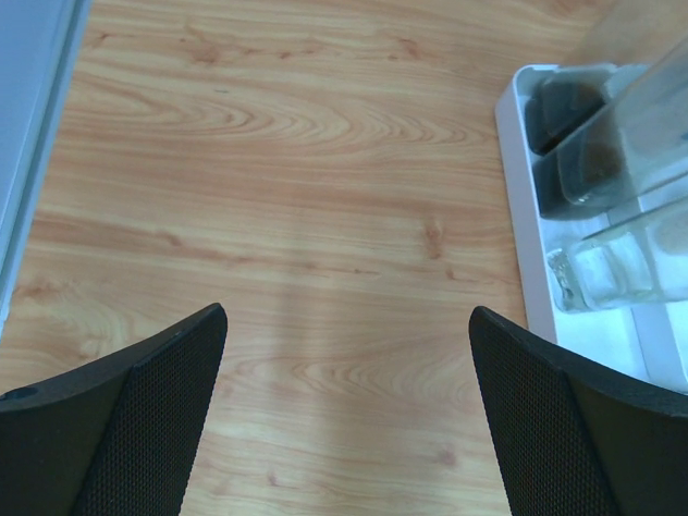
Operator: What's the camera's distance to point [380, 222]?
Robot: 35.1 cm
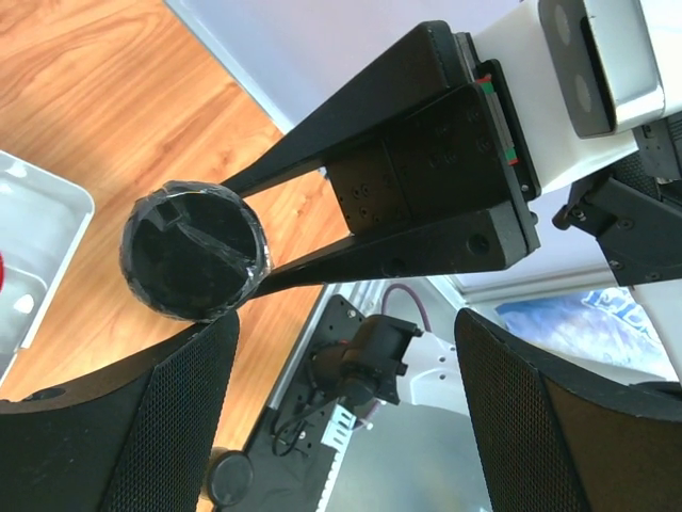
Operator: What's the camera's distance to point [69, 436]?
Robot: 5.8 cm
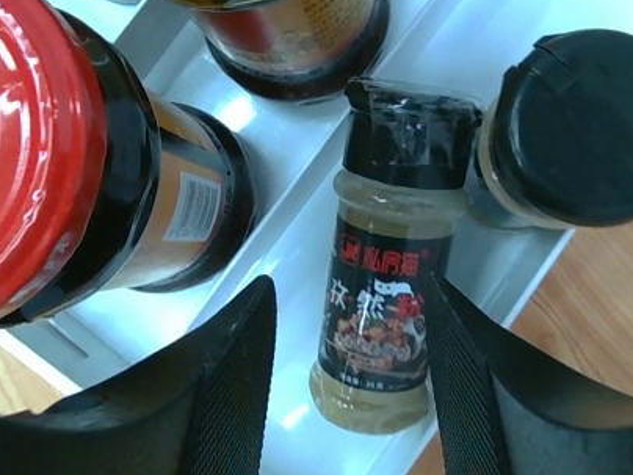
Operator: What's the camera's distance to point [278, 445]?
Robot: 22.8 cm
